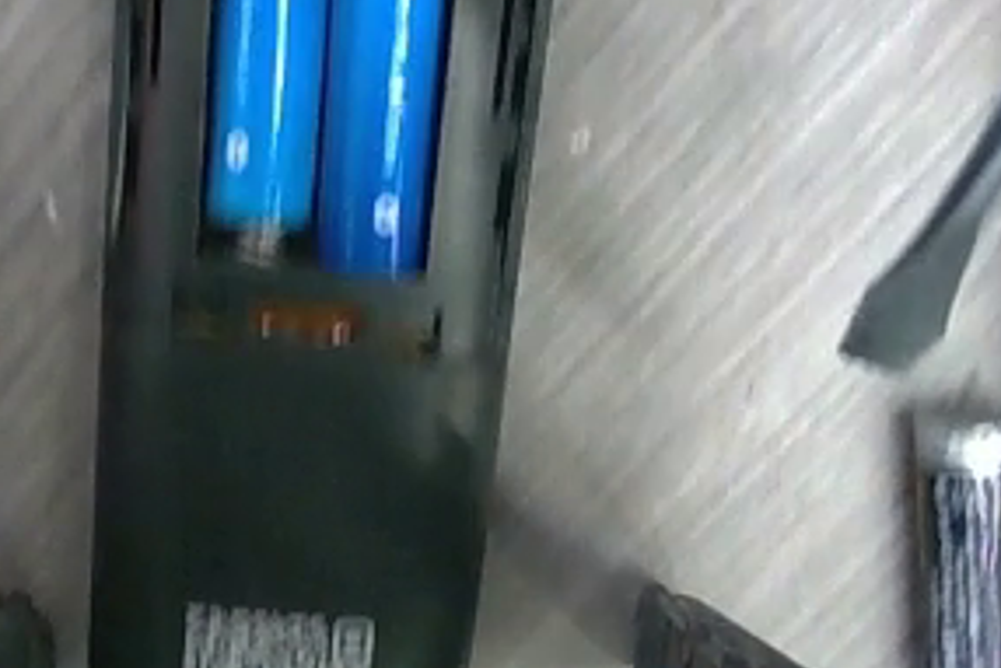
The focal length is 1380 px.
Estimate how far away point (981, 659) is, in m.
0.146
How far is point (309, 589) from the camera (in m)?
0.139
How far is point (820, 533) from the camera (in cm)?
14.8
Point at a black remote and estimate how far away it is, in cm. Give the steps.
Position in the image: (285, 652)
Edges: (103, 366), (500, 401)
Apparent size = √((500 − 103)² + (401 − 366)²) = 399 px
True size ≈ 3.9 cm
Depth = focal length × true size / apparent size = 1380 × 3.9 / 399 = 13.5 cm
